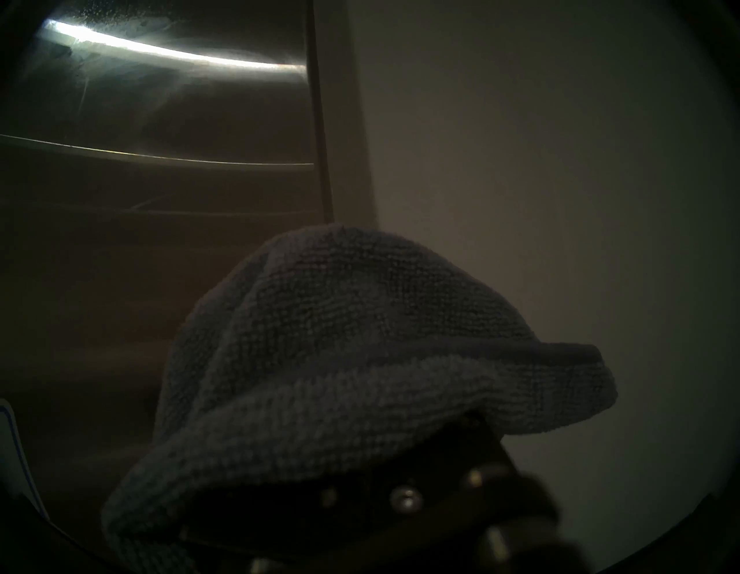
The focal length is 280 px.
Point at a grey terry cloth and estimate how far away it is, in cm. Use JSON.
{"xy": [345, 341], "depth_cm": 7.1}
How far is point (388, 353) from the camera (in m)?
0.068
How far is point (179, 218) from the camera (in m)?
0.101
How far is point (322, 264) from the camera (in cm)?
7.4
